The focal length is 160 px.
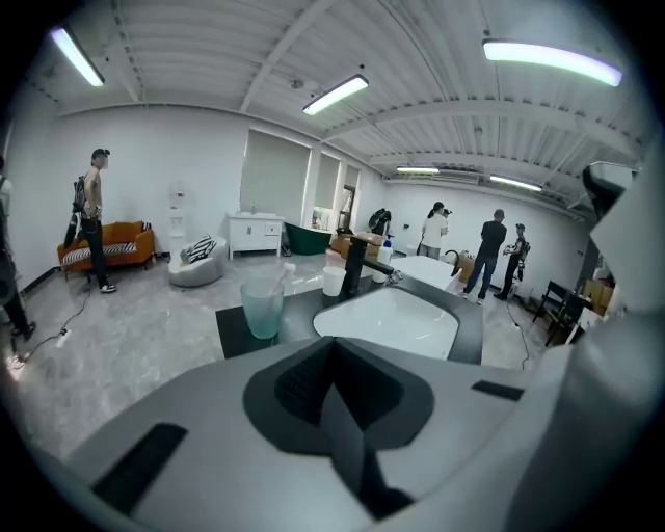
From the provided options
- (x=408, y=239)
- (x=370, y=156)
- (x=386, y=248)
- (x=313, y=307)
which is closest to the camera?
(x=313, y=307)

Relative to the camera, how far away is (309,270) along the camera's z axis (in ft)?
8.849

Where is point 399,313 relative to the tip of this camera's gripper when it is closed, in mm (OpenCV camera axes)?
(217, 118, 378)

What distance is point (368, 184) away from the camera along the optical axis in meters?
4.753

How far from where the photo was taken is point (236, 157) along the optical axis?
2300 millimetres

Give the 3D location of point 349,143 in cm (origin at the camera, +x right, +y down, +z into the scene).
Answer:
(43.9, -307.6, 347.6)

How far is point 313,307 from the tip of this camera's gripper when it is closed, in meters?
0.325

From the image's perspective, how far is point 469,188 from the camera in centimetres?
312.7

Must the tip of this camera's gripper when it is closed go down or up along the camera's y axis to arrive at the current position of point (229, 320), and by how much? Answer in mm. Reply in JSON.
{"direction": "down", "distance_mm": 77}

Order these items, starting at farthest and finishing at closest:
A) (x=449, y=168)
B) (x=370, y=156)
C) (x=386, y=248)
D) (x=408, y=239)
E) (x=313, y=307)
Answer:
(x=408, y=239) → (x=370, y=156) → (x=449, y=168) → (x=386, y=248) → (x=313, y=307)

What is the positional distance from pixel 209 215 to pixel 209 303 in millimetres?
1934

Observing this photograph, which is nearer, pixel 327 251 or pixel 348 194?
pixel 327 251

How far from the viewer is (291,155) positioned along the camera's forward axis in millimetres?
3035

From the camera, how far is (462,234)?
3.594 meters

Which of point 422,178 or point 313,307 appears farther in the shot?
point 422,178

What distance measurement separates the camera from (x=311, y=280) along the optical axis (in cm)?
234.8

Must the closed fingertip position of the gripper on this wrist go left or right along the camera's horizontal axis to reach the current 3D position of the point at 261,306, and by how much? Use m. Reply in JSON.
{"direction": "left", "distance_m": 0.128}

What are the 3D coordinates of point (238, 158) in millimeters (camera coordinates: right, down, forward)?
(-1751, -1935, 2333)

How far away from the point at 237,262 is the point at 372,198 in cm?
456.7

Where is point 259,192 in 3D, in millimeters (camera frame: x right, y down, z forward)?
(-1518, -1442, 2907)

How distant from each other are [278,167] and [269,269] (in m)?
2.230

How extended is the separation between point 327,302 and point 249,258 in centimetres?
275.1

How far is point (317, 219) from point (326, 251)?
1013 mm

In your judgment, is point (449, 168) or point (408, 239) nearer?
point (449, 168)

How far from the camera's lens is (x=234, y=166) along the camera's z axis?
7.687ft

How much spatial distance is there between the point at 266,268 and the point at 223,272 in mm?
695

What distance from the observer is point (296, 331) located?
0.319 m
